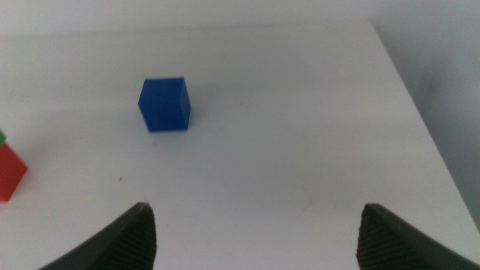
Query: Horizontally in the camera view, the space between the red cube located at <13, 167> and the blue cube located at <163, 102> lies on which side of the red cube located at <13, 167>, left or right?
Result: Right.
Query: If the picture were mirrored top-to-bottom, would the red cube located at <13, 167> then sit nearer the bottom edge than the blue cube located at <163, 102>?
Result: No.
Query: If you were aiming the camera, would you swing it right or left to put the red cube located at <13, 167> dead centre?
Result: Left.
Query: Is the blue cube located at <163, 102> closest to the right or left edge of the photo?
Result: Left.
